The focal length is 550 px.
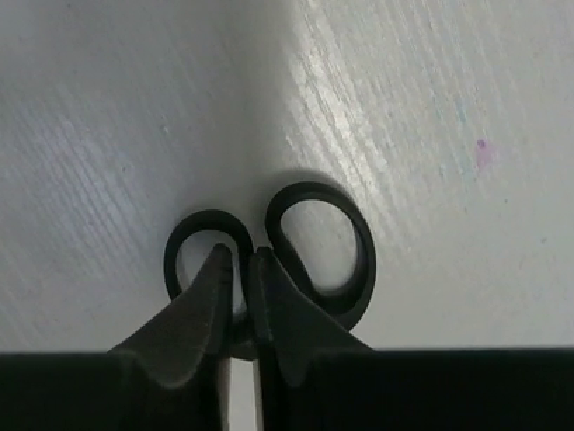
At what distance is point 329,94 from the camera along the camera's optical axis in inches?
5.51

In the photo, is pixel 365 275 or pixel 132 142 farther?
pixel 365 275

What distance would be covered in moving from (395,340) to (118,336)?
85 millimetres

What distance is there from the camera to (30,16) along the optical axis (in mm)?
123

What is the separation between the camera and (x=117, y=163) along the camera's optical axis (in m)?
0.142

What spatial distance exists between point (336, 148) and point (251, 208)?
0.092 ft

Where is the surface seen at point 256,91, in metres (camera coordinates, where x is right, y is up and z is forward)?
(-0.008, 0.031, 0.138)

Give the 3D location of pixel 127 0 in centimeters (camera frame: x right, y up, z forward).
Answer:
(-3.8, 5.1, 12.4)

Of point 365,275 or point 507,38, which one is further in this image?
point 365,275

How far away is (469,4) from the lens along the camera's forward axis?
134 mm

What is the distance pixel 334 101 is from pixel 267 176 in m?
0.027

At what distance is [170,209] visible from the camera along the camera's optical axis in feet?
0.491

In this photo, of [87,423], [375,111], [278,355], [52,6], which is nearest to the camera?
[87,423]

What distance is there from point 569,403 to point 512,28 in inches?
4.91

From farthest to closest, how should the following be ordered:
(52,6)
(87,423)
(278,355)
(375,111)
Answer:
(375,111) > (52,6) > (278,355) > (87,423)

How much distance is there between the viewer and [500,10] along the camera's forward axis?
135 mm

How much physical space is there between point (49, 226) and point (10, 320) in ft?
0.115

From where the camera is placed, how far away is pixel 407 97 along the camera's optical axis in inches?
5.62

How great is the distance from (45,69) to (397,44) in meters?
0.087

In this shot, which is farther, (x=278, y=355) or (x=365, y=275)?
(x=365, y=275)

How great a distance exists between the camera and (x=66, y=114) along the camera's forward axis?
13.5 centimetres

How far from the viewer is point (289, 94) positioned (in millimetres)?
139

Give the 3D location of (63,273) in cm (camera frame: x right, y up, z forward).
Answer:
(-6.4, -1.6, 15.5)
